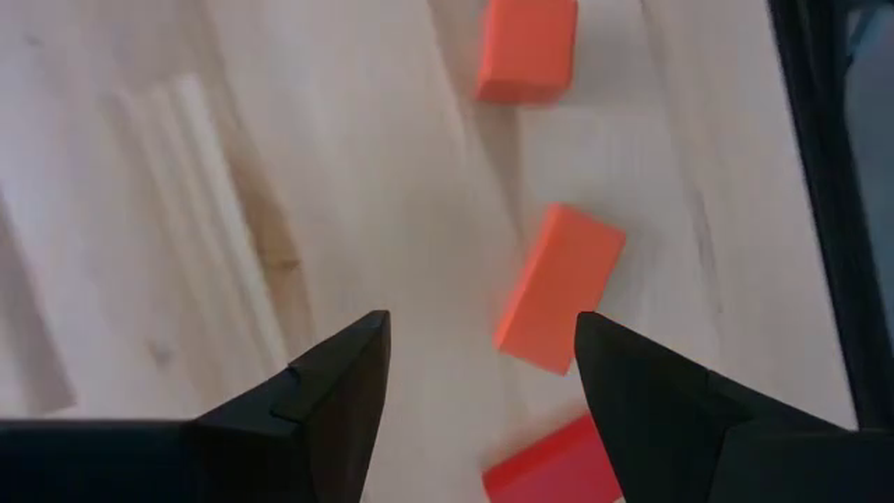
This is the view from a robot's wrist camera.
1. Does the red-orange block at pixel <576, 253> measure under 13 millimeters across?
no
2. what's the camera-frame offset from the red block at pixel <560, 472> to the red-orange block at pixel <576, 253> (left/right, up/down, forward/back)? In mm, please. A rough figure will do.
2 to the right / 88 up / 14 back
